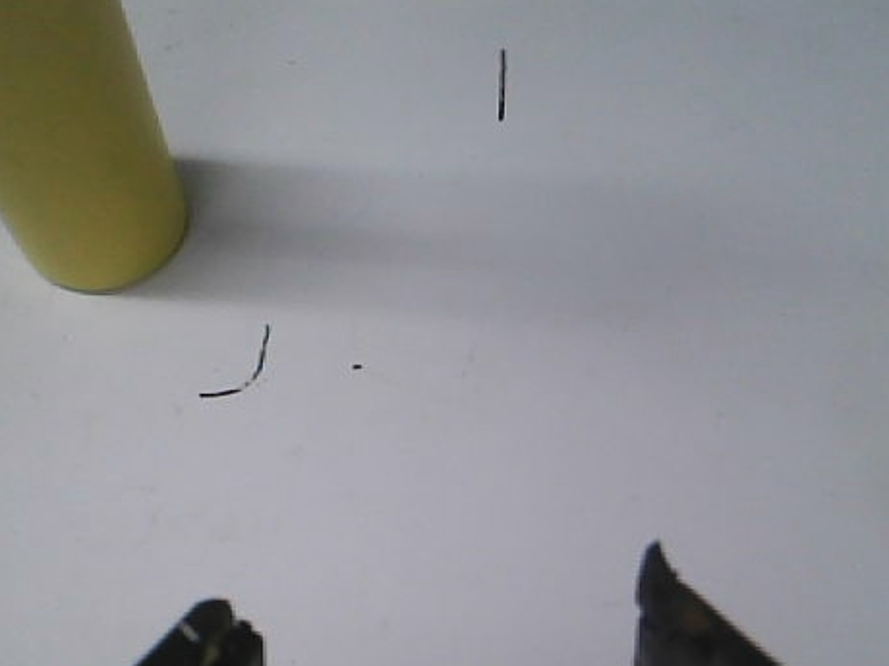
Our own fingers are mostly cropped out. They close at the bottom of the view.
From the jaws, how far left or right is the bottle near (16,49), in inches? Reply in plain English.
The lateral offset of the bottle near (16,49) from the gripper fingertips is 4.3 inches to the left.
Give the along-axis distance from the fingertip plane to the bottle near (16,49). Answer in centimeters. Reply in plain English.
In the gripper's forward direction, the gap from the tips to the bottle near (16,49) measures 16.7 centimeters.
